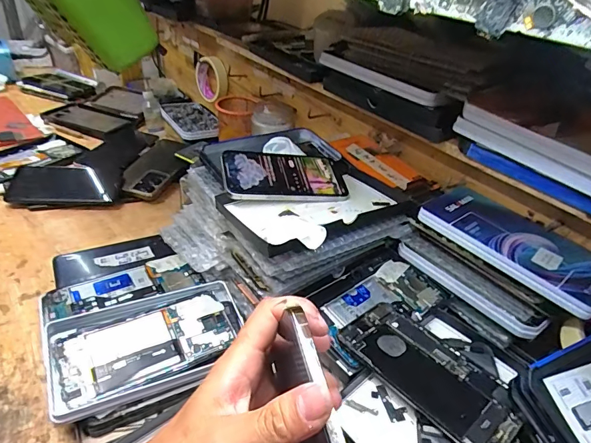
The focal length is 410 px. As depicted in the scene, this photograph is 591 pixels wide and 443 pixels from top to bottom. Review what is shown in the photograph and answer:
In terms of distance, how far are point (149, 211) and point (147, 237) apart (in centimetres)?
8.3

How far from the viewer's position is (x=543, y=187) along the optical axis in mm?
378

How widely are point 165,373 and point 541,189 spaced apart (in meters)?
0.389

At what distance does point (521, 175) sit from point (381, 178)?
0.166 metres

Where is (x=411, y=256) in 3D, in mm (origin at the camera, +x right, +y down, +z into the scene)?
(139, 42, 485)

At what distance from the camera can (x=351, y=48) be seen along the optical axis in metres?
0.477

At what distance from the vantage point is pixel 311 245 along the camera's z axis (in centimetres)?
36.1

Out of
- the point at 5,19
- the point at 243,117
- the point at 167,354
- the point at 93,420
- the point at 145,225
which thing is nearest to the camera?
the point at 93,420

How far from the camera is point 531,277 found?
37.5 cm

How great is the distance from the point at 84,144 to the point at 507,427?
757mm

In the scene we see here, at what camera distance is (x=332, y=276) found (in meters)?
0.458

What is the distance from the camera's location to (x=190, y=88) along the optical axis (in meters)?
0.919

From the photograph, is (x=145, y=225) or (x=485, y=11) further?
(x=145, y=225)

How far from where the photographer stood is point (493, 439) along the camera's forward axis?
0.303 m

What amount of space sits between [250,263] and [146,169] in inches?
13.63

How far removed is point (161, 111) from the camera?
0.820 m

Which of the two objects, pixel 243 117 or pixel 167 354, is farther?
pixel 243 117

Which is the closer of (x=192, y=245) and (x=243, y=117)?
(x=192, y=245)

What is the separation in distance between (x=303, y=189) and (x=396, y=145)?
18.0 cm

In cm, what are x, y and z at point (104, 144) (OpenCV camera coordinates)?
(-35.0, -14.1, 74.2)

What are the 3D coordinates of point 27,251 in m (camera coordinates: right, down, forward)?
(-0.341, 0.038, 0.515)

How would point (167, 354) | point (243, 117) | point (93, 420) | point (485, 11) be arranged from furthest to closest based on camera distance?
point (243, 117)
point (167, 354)
point (93, 420)
point (485, 11)

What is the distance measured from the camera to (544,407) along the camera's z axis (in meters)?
0.310
